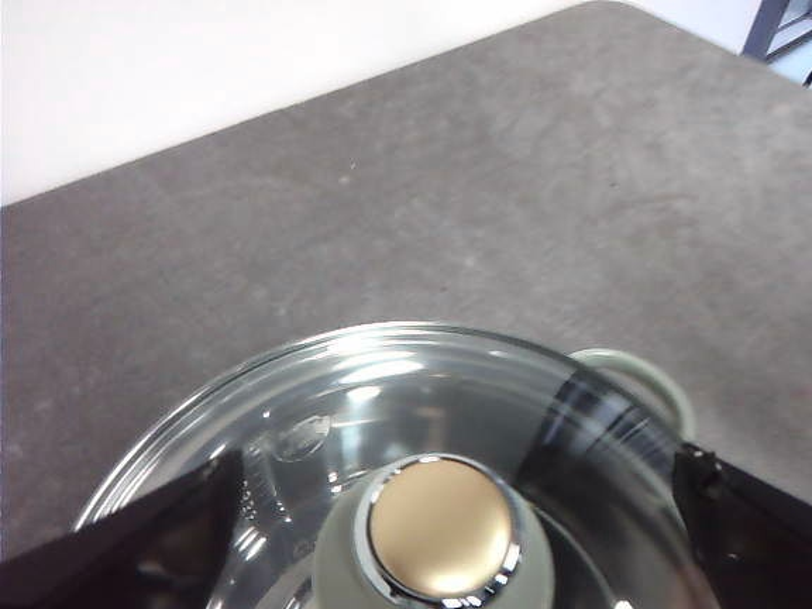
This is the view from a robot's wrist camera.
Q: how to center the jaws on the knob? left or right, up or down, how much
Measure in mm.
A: left: 6; down: 38
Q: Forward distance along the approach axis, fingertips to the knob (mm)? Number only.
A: 32
